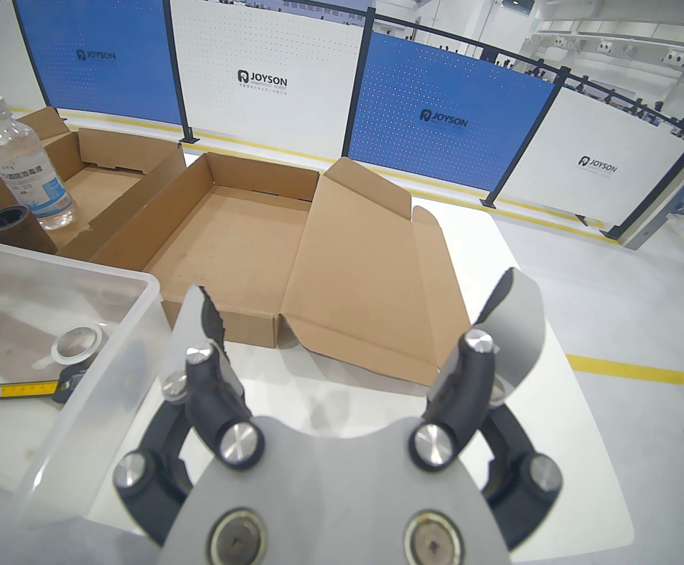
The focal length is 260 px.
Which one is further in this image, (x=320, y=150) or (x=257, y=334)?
(x=320, y=150)

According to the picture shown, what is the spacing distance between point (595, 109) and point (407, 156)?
4.831 feet

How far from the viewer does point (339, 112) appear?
2.124 metres

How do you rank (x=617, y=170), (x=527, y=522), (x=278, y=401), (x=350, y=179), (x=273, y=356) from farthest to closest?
1. (x=617, y=170)
2. (x=350, y=179)
3. (x=273, y=356)
4. (x=278, y=401)
5. (x=527, y=522)

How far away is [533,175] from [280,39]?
7.872 ft

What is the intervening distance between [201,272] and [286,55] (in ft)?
7.459

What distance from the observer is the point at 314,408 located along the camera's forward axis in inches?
10.39

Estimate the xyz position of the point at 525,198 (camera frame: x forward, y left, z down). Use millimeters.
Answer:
(2405, -1781, -707)

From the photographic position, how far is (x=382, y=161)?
236.9 centimetres

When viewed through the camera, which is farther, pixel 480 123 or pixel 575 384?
pixel 480 123

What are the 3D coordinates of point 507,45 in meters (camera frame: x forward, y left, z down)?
(2.421, -1.706, -2.310)

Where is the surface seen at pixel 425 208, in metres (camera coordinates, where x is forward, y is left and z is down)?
(0.574, -0.191, -0.143)

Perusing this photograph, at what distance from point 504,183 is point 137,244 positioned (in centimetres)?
279.4

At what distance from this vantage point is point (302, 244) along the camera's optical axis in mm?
329

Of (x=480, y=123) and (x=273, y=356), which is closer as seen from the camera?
(x=273, y=356)

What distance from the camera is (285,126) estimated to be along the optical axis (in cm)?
226.0

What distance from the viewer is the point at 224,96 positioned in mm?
2136

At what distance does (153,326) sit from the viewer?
0.744 ft

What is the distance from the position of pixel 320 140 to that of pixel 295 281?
2.356 m

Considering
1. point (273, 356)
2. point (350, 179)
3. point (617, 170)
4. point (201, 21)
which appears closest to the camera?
point (273, 356)

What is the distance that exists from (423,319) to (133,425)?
344 mm

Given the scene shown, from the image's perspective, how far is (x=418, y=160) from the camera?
7.595ft

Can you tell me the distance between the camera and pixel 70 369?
0.758ft
